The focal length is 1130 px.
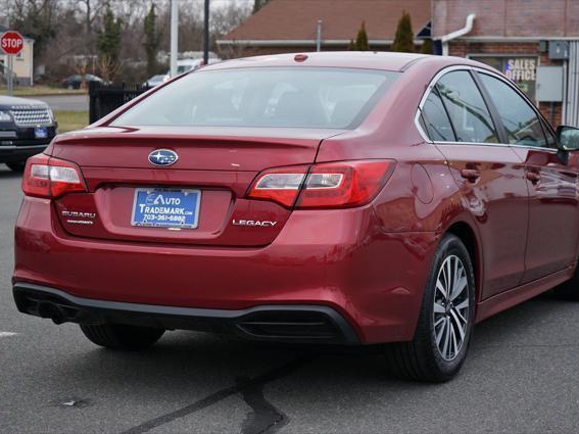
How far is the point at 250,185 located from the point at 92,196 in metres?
0.78

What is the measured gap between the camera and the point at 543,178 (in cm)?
667

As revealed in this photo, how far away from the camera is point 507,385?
539 cm

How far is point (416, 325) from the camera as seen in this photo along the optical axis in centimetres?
508

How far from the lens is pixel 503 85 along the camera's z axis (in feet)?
22.3

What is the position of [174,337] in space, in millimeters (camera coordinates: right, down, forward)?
(-657, 686, 6466)

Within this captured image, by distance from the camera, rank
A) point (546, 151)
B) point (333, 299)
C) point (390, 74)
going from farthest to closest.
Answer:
1. point (546, 151)
2. point (390, 74)
3. point (333, 299)

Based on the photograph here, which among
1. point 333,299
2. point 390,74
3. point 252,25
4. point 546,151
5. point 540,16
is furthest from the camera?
point 252,25

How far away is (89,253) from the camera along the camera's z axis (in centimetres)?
496

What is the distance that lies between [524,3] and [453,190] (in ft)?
80.0

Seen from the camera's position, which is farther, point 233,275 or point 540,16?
point 540,16

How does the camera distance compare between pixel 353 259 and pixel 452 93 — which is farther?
pixel 452 93

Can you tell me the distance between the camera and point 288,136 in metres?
4.86

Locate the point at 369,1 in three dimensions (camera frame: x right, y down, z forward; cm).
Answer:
(320, -864, 4543)

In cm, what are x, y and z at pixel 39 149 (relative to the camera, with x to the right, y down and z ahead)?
(-413, -111, 1877)

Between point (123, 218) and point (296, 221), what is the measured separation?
32.4 inches

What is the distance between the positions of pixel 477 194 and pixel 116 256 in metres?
1.88

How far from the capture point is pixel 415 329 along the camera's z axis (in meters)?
5.08

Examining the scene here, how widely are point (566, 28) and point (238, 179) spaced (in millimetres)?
24988

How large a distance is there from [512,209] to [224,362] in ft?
5.78

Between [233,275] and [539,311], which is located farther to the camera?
[539,311]

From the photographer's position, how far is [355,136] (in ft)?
16.1

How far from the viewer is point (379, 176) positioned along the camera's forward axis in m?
4.84
